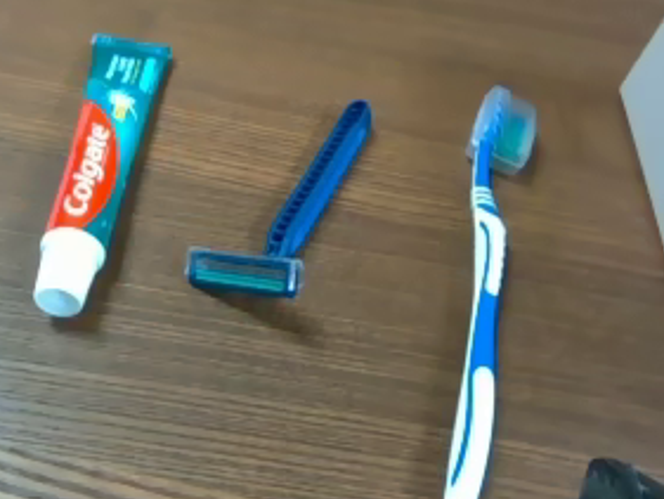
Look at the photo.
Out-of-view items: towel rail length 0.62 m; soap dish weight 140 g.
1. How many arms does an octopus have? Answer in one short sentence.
An octopus has eight arms.
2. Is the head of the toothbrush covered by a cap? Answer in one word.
Yes
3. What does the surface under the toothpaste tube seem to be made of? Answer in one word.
Wood
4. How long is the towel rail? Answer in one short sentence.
The towel rail is 0.62 m long.
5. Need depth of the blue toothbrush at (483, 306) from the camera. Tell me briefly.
Maybe 270 mm.
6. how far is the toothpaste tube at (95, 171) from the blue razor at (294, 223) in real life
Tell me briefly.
Estimated: 73 mm.
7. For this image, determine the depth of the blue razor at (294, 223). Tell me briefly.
About 279 mm from the camera.
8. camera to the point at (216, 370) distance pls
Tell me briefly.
Looks like 245 mm.
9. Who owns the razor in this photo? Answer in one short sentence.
I can't tell from the photo who owns the razor.
